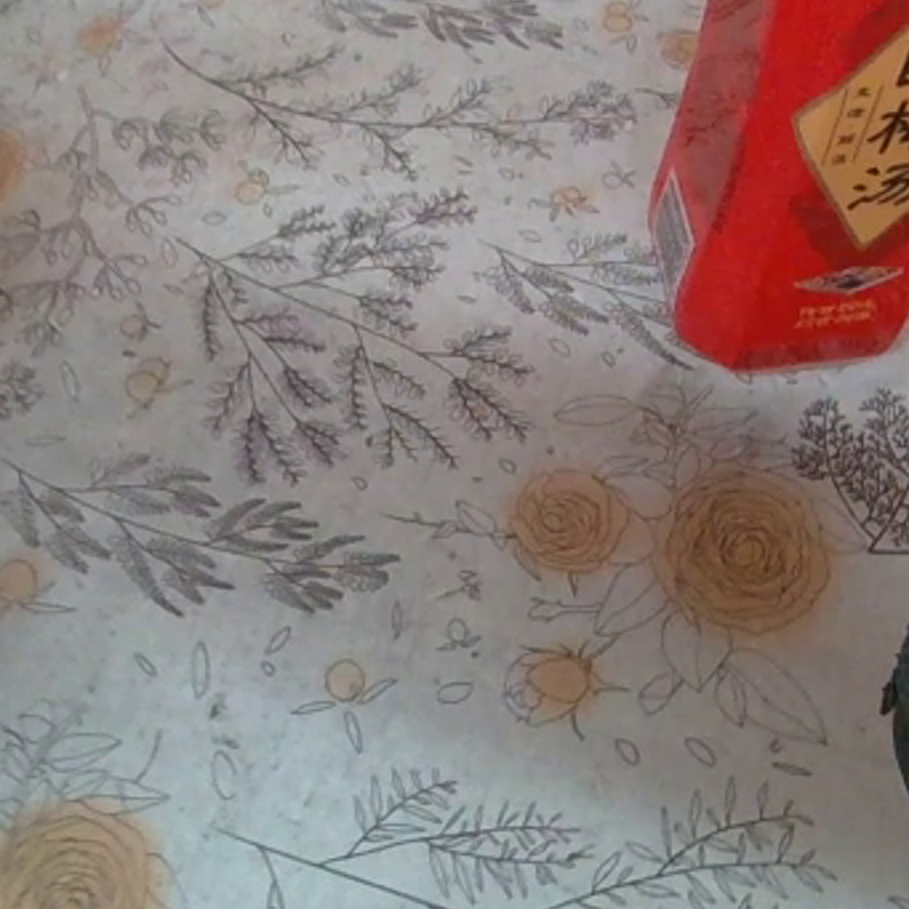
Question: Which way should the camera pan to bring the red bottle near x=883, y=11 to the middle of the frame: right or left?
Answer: Right

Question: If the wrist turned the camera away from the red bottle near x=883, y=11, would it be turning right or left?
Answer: Left

